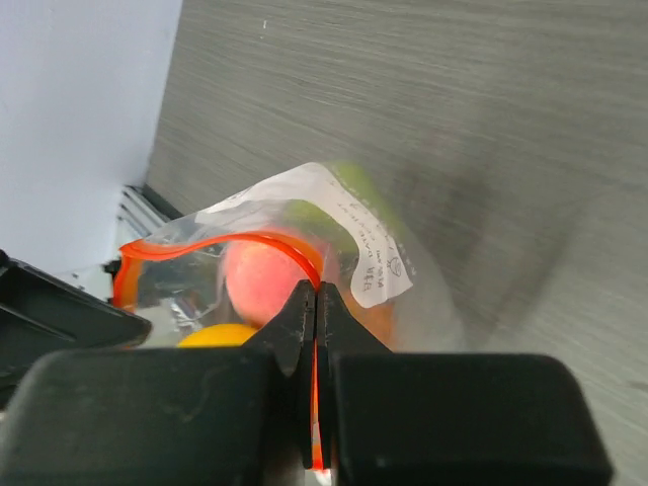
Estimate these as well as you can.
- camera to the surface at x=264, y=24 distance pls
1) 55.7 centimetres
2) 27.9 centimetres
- 1
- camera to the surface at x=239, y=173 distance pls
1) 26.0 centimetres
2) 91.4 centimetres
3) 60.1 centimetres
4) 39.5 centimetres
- 3
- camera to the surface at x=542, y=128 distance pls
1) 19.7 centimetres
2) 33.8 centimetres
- 2
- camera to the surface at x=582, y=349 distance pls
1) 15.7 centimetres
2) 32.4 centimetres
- 2
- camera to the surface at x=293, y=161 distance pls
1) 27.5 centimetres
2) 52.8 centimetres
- 2
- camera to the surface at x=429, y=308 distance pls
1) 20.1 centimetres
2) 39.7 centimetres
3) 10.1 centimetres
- 2
